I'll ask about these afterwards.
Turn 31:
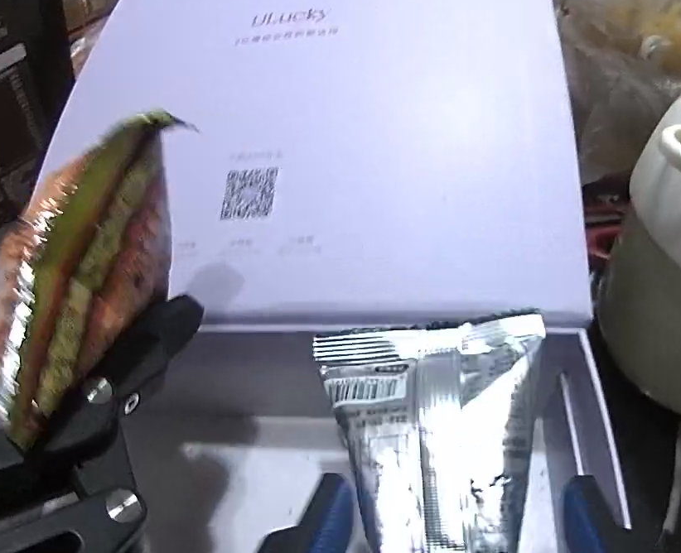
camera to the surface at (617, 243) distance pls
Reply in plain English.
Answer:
Estimated at 17.2 centimetres.
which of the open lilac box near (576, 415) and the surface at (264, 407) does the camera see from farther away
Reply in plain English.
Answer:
That would be the surface at (264, 407).
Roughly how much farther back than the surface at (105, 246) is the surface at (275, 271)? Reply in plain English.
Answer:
The gap is 5.5 centimetres.
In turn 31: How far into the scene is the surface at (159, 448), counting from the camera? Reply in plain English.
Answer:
19.3 centimetres.
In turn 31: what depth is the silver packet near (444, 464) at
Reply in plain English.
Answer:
Somewhere near 9.2 centimetres.
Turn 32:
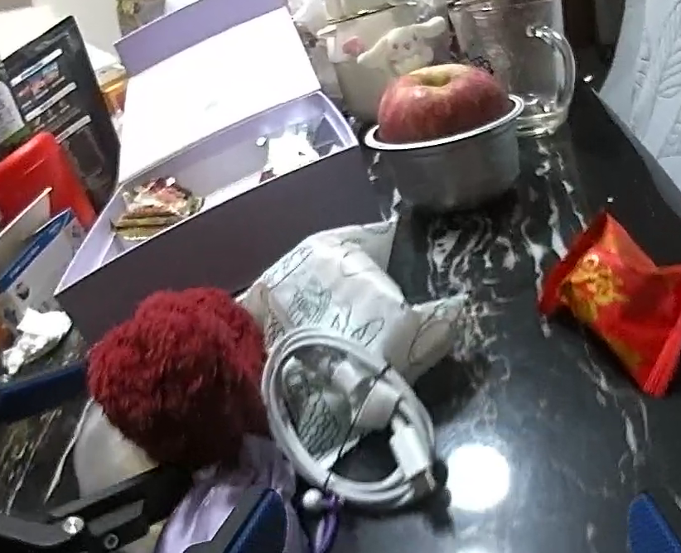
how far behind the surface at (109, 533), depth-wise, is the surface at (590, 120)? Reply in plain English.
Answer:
By about 24.1 centimetres.
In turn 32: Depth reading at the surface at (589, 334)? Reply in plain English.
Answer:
That's 19.1 centimetres.
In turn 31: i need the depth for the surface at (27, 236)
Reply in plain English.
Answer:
9.6 centimetres, roughly.
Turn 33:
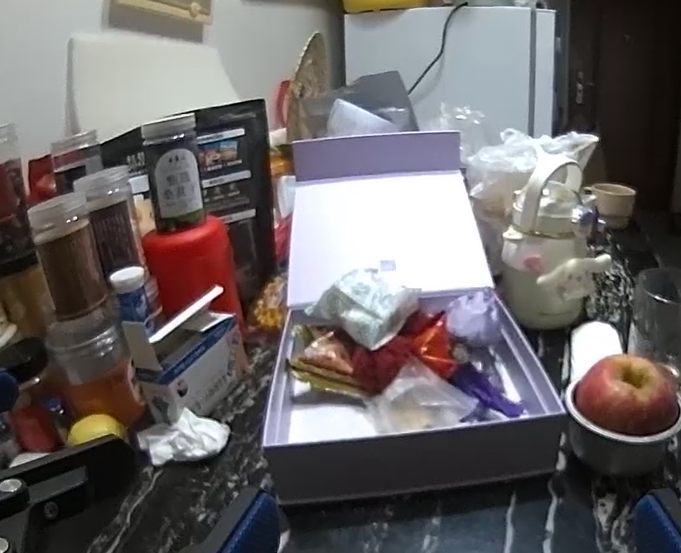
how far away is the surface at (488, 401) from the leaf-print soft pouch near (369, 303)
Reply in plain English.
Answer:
Straight line: 14.1 centimetres.
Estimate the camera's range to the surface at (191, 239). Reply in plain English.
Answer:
Around 51.7 centimetres.
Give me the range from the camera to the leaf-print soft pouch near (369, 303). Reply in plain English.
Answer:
Maybe 47.5 centimetres.
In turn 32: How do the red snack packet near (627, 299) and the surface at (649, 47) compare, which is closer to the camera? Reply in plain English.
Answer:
the red snack packet near (627, 299)
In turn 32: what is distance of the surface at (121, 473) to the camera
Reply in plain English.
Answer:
Depth: 16.0 centimetres.
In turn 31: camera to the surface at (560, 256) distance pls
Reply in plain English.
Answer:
It's roughly 15.0 centimetres from the lens.
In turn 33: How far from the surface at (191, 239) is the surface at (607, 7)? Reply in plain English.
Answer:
Around 387.8 centimetres.
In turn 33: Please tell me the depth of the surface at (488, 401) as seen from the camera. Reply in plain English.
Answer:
The surface at (488, 401) sits about 42.0 centimetres away.
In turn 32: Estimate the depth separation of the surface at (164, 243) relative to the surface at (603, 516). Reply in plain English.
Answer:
Roughly 17.5 centimetres farther from the camera.
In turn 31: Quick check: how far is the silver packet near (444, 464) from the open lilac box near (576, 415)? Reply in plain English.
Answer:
roughly 6.9 centimetres
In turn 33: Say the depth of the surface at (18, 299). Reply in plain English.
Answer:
48.6 centimetres, roughly.
